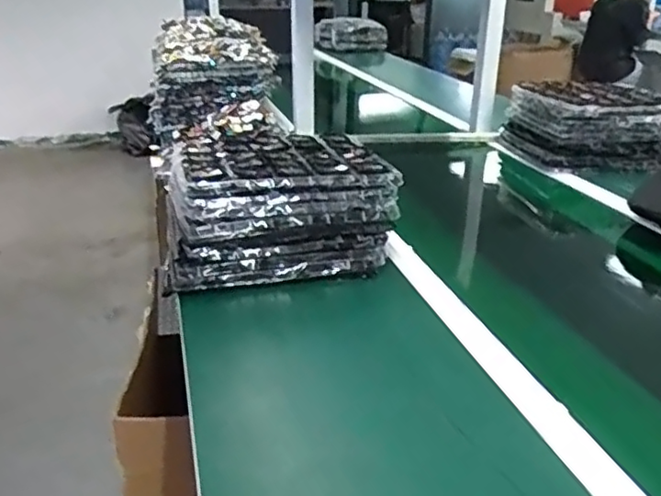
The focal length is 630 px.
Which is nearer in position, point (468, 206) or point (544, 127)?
point (544, 127)

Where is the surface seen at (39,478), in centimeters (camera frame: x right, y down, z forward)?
(-62.5, 49.3, 132.9)

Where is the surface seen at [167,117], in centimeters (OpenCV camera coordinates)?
(-37.1, -29.7, 144.7)

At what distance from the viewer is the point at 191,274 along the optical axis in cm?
78.3

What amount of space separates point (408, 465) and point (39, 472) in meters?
1.10

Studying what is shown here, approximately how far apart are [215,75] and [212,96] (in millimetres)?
57

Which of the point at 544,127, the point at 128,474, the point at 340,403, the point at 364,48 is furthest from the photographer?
the point at 364,48

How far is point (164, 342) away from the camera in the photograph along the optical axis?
143.3cm

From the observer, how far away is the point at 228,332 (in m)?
0.73

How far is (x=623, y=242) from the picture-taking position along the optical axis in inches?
41.72

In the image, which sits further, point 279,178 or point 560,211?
point 560,211

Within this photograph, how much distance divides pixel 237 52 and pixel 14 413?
957 mm

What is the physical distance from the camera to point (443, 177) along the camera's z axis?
1.52 meters

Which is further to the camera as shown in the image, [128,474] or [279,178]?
[128,474]

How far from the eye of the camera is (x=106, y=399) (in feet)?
4.71

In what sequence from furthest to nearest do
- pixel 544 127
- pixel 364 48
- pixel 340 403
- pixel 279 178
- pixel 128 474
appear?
1. pixel 364 48
2. pixel 544 127
3. pixel 128 474
4. pixel 279 178
5. pixel 340 403

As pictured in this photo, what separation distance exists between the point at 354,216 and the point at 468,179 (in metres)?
0.78

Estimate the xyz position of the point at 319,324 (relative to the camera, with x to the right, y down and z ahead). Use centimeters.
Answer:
(-1.3, 9.0, 74.1)

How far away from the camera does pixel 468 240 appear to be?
5.307 feet

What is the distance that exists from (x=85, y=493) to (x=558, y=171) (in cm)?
118.6

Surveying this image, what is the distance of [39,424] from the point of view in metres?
1.38

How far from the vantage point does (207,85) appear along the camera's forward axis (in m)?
1.43

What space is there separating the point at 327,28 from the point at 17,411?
201.6cm
